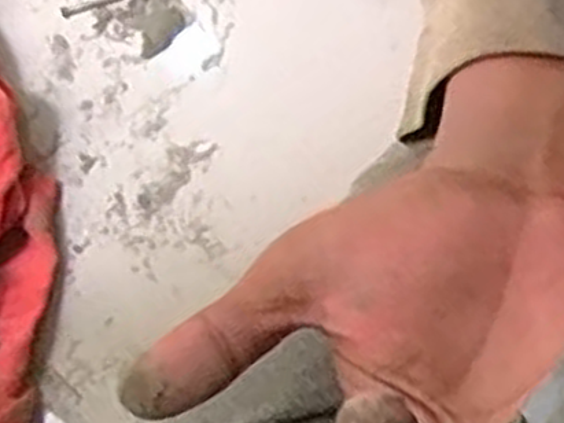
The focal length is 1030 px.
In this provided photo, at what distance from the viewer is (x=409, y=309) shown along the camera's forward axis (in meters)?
0.264

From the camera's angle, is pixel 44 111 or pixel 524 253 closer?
pixel 524 253

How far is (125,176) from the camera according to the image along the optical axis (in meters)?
0.564

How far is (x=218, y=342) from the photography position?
26.7 cm

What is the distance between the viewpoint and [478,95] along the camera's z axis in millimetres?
311

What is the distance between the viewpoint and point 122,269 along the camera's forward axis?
0.551 metres

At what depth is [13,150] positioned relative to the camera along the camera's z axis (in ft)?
1.758

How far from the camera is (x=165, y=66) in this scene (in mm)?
579

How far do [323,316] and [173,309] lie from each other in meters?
0.281

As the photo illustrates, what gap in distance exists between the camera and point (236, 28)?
0.583 m

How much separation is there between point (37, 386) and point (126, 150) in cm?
13.2

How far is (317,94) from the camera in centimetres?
56.8

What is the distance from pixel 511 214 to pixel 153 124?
0.328m

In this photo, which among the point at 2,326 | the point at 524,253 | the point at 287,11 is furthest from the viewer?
the point at 287,11

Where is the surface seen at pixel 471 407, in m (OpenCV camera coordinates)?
(0.049, 0.050, 0.261)

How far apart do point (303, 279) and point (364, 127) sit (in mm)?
298

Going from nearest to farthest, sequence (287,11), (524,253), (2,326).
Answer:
(524,253) → (2,326) → (287,11)

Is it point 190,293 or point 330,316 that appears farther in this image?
point 190,293

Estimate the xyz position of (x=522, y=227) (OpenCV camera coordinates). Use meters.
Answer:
(0.064, 0.004, 0.271)

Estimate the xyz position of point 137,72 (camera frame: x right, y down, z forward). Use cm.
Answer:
(-8.0, -7.8, 58.1)

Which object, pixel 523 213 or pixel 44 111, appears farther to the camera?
pixel 44 111

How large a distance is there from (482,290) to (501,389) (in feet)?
0.085

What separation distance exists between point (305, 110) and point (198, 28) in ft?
0.255
